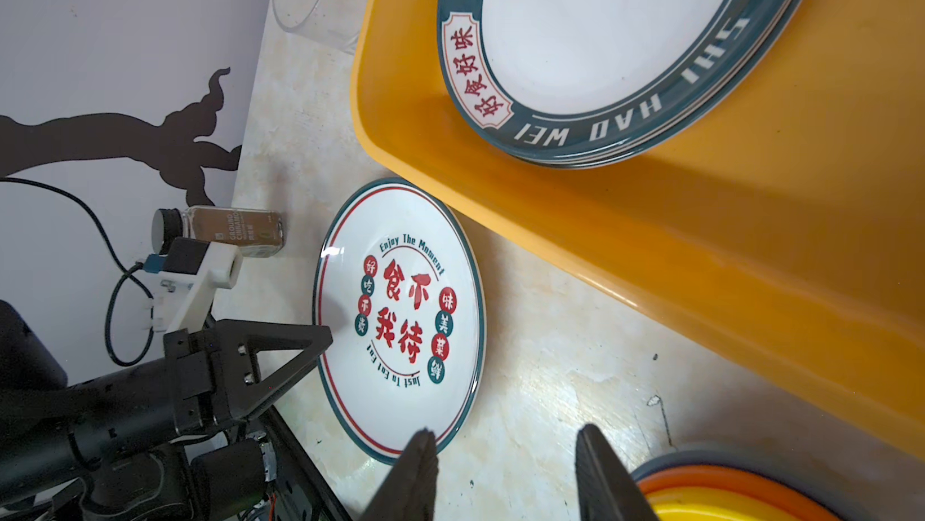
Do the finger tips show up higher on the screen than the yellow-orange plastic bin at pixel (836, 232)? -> no
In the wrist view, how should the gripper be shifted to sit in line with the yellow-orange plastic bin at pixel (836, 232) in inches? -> right: 5, then up: 1
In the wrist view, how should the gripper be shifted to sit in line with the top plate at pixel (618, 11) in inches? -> right: 2, then up: 4
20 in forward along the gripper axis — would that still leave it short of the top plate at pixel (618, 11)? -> no
